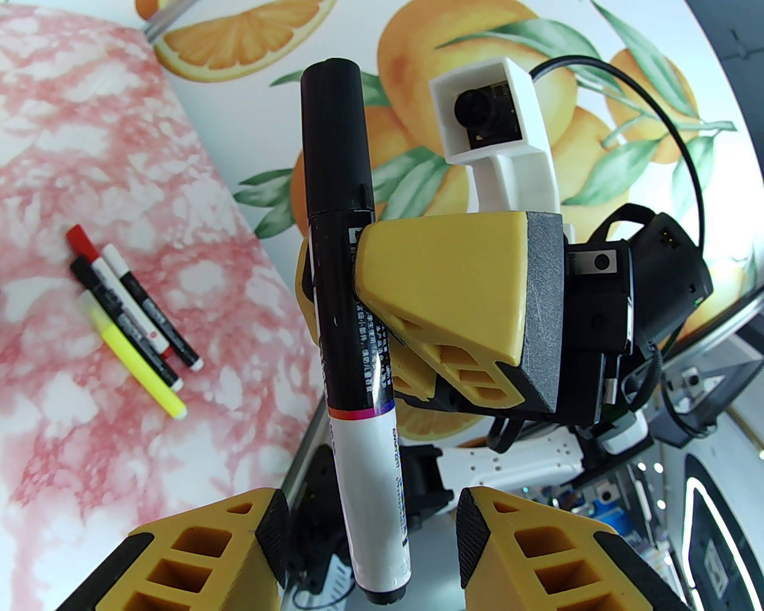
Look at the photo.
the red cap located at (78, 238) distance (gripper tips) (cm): 31.1
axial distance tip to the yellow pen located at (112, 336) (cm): 17.4
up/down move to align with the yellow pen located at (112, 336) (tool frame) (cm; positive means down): 5.9
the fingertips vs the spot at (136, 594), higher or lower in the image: higher
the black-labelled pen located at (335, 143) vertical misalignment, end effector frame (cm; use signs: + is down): -7.7
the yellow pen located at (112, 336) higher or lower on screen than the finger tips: higher
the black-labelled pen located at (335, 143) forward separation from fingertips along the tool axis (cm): 2.9
